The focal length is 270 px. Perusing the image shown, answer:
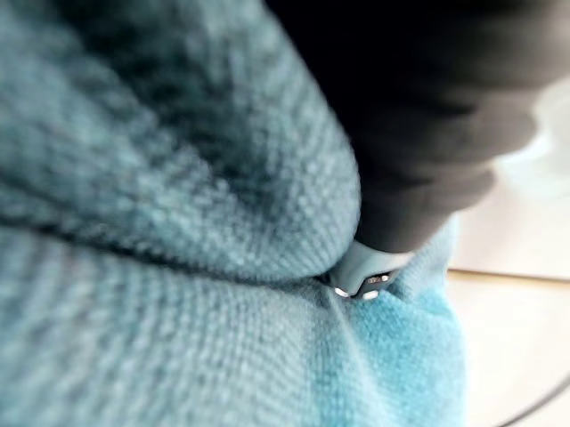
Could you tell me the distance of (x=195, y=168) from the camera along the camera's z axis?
5.4cm

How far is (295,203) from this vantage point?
6.2 cm

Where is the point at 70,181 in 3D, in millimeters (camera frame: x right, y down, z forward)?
(-37, -7, 45)

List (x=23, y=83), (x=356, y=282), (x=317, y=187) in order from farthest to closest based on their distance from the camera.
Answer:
(x=356, y=282)
(x=317, y=187)
(x=23, y=83)

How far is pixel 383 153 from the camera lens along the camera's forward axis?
6.1cm

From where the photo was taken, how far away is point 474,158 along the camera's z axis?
59 mm

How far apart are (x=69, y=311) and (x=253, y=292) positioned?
0.04m

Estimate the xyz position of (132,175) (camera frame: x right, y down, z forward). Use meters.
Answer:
(-0.028, -0.008, 0.048)

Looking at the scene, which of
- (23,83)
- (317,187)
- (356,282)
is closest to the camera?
(23,83)

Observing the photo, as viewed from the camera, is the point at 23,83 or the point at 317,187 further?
the point at 317,187

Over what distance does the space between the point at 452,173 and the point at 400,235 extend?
0.02 metres

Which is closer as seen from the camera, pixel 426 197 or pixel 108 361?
pixel 108 361

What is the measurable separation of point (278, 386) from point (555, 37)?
87mm

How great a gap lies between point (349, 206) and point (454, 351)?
0.258 ft

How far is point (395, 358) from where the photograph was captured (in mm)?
92

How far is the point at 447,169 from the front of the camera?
6.2 cm

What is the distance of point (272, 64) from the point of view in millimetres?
46

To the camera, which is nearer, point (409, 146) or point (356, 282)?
point (409, 146)

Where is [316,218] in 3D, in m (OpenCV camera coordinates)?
(0.006, -0.001, 0.066)

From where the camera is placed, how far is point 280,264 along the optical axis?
0.234 feet

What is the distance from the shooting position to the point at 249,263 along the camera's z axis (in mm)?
67

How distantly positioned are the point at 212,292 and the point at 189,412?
0.02 meters
